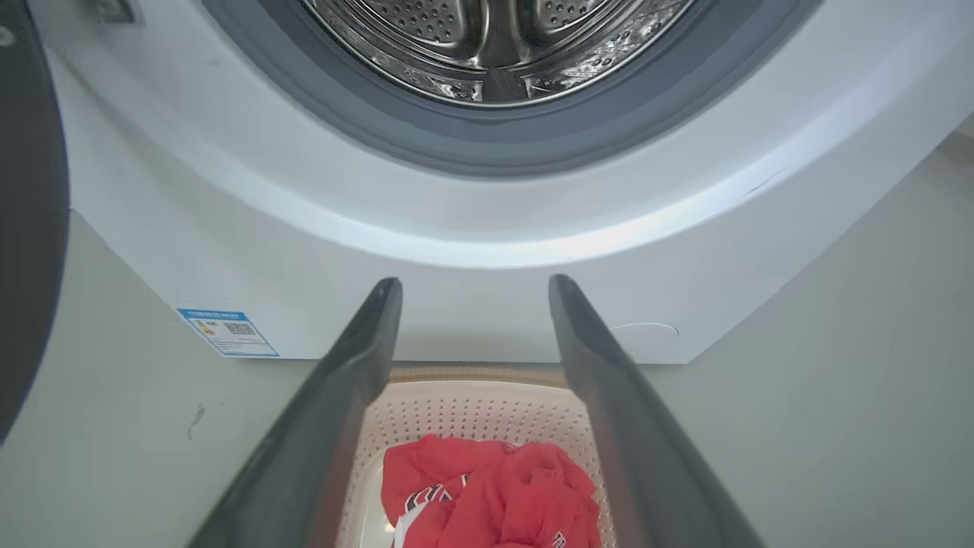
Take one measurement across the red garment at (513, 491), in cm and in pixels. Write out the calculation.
Physical size ~ 20.8 cm
Endpoints: (382, 491), (593, 491)
Apparent size = 593 - 382 = 211 px
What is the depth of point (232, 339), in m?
0.431
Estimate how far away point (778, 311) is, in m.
0.608
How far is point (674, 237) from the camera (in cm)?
29.9
